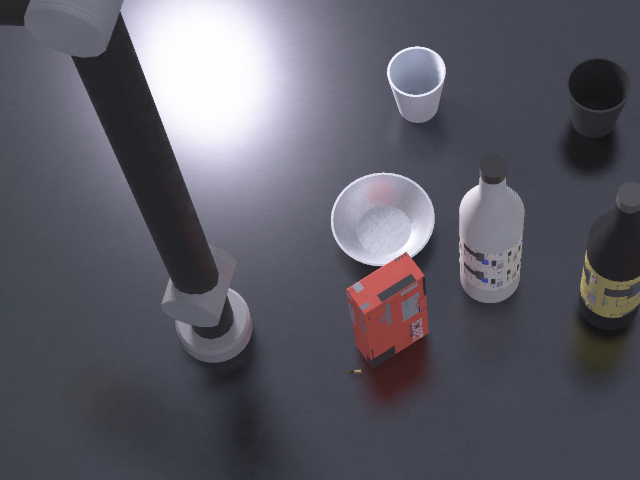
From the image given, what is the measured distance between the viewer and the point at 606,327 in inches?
76.52

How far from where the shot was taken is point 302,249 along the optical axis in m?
2.033

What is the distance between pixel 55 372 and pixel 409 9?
0.699 m

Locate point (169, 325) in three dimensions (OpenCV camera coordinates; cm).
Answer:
(-19.3, 11.0, 200.3)

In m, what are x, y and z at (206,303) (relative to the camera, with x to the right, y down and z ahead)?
(-0.133, 0.074, 1.826)

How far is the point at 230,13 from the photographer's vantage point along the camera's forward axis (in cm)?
219.9

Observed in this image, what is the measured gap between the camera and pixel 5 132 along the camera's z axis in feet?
7.045

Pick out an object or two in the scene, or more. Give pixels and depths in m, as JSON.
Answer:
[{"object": "bottle", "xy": [491, 234], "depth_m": 1.805}]

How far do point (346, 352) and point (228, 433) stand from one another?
0.589ft

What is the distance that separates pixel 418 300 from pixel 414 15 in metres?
0.496

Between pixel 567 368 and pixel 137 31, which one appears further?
pixel 137 31

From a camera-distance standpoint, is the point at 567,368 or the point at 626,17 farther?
the point at 626,17

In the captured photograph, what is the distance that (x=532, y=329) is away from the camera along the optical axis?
195.9 cm

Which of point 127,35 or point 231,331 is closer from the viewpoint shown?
point 127,35

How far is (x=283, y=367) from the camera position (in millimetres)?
1966

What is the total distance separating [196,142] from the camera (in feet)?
6.939

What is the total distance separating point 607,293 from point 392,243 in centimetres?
30.6

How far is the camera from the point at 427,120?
6.882 ft
